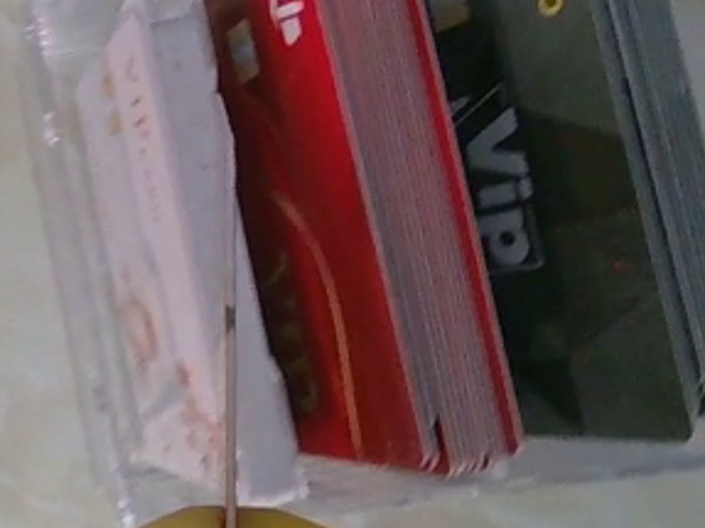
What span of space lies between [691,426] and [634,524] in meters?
0.082

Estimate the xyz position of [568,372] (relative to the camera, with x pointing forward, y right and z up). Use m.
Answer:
(0.159, 0.033, -0.017)

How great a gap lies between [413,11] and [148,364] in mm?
90

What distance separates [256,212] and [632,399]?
2.84 inches

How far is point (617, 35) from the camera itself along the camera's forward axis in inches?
5.64

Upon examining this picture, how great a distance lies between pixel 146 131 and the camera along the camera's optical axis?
170 mm

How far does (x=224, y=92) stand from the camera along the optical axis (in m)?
0.185

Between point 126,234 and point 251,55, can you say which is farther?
point 126,234

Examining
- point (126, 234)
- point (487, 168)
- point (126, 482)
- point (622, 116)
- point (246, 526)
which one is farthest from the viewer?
point (126, 482)

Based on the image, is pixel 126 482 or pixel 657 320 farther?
pixel 126 482

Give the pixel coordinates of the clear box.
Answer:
(379, 165)

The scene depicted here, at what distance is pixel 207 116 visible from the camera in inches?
6.41

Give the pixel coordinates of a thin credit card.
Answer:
(232, 421)

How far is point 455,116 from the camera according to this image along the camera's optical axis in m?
0.167

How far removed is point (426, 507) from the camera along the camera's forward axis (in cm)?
21.9

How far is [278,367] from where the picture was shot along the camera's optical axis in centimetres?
18.2

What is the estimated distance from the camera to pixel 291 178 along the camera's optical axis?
0.554ft

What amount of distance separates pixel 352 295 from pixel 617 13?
0.059 m

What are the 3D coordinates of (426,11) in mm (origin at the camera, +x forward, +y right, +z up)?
(167, 12, 44)
